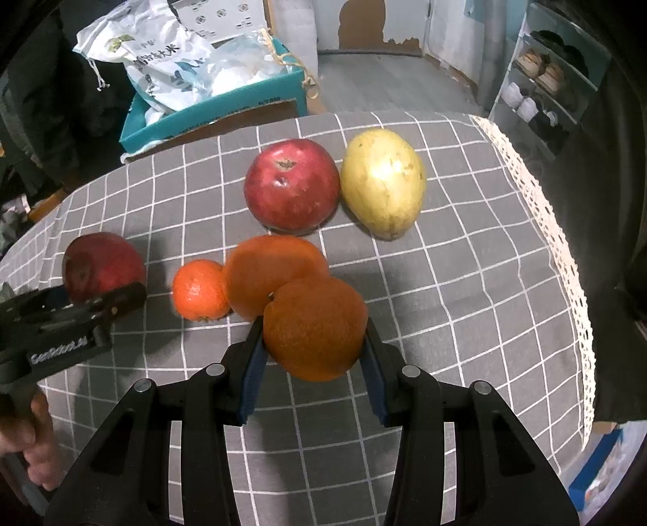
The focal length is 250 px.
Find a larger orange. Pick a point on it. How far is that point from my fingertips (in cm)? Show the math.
Where the fingertips would meet: at (315, 330), depth ~ 12.9 cm
Larger orange: at (275, 271), depth ~ 12.8 cm
Forward = object depth - fingertip depth = 12.8 - 12.9 = -0.1 cm
Right of the fingertips ~ -2.1 cm
Down from the fingertips ~ -3.2 cm
Distance = sqrt(forward**2 + right**2 + down**2) = sqrt((-0.1)**2 + (-2.1)**2 + (-3.2)**2) = 3.8 cm
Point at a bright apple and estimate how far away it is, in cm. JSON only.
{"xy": [291, 187], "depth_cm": 15.2}
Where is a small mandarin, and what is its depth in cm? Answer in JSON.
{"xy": [198, 289], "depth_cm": 14.6}
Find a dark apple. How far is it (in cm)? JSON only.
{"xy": [103, 263], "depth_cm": 12.2}
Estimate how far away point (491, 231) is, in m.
0.175
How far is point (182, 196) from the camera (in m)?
0.215
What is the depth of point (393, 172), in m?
0.147
